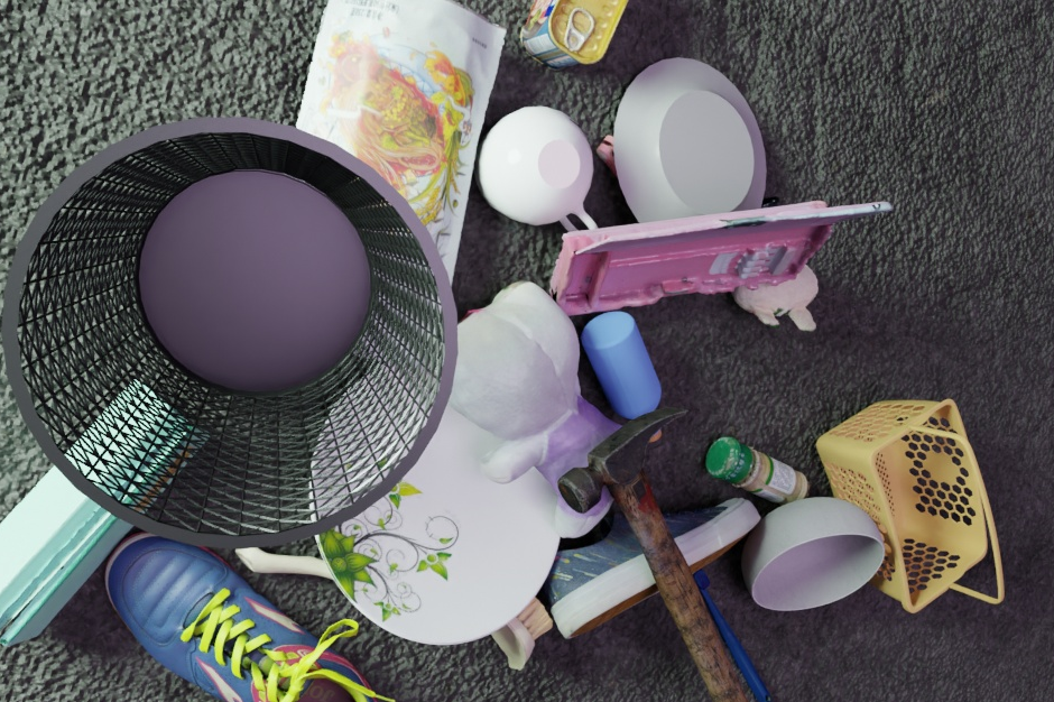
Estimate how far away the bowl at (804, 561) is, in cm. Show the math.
Edges: (741, 554), (885, 553)
True size parallel to the image plane ≈ 13.8 cm
Size in pixels = √((885 - 741)² + (554 - 553)²) = 144 px
Focal length ≈ 1030 px
Depth = focal length · true size / size in pixels = 1030 · 13.8 / 144 = 98.7 cm
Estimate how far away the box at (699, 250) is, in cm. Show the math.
Edges: (557, 261), (888, 211)
True size parallel to the image plane ≈ 26.7 cm
Size in pixels = √((888 - 557)² + (261 - 211)²) = 335 px
Depth = focal length · true size / size in pixels = 1030 · 26.7 / 335 = 82.1 cm
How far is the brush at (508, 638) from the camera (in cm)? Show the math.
Edges: (235, 549), (529, 658)
True size parallel to the image plane ≈ 25.3 cm
Size in pixels = √((529 - 235)² + (658 - 549)²) = 314 px
Depth = focal length · true size / size in pixels = 1030 · 25.3 / 314 = 83.0 cm
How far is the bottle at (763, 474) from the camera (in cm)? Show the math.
Edges: (708, 448), (806, 497)
True size parallel to the image plane ≈ 10.4 cm
Size in pixels = √((806 - 708)² + (497 - 448)²) = 110 px
Depth = focal length · true size / size in pixels = 1030 · 10.4 / 110 = 97.4 cm
